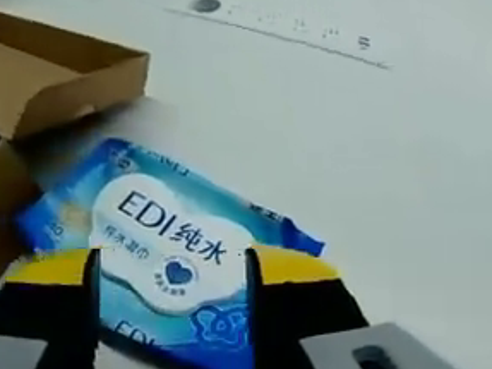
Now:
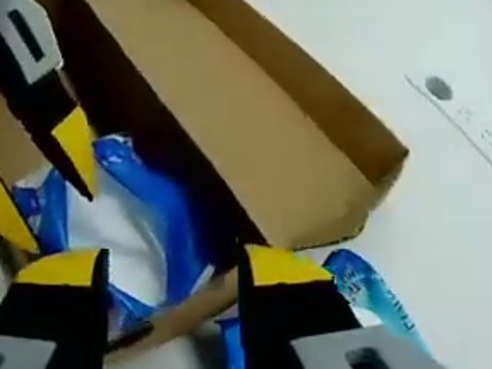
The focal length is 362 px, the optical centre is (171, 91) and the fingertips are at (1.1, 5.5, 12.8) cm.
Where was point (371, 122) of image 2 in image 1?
[106, 47]
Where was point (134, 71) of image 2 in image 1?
out of view
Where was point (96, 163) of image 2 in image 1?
out of view
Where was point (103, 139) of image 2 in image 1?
out of view
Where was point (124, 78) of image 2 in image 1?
out of view
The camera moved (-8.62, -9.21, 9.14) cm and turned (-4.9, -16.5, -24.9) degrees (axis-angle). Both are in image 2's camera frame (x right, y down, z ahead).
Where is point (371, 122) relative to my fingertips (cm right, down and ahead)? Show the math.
In image 1: (106, 47)
Lens distortion: too large to triangulate
Depth by eye ≈ 25.2 cm
Right of the camera ≈ 15.7 cm
Down from the camera ≈ 2.5 cm
From the fingertips = (right, down, depth) - fingertips = (15.7, 2.5, 25.2) - (1.1, 5.5, 12.8) = (14.6, -3.0, 12.4) cm
Between the fingers? no
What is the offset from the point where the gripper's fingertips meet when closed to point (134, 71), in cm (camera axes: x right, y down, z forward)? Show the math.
In image 1: out of view, so can't triangulate
Depth by eye ≈ 22.6 cm
Right of the camera = (x - centre x) × depth / focal length = (134 - 171) × 22.6 / 362 = -2.3 cm
Down from the camera = (y - centre y) × depth / focal length = (71 - 91) × 22.6 / 362 = -1.2 cm
From the fingertips = (right, down, depth) - fingertips = (-2.3, -1.2, 22.6) - (1.1, 5.5, 12.8) = (-3.4, -6.7, 9.8) cm
Between the fingers? no
